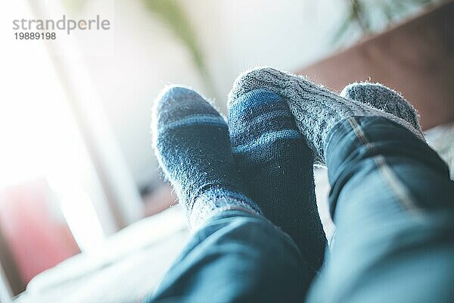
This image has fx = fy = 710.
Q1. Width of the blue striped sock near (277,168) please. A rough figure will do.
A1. approx. 9 centimetres

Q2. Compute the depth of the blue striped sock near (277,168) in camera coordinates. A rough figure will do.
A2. approx. 84 centimetres

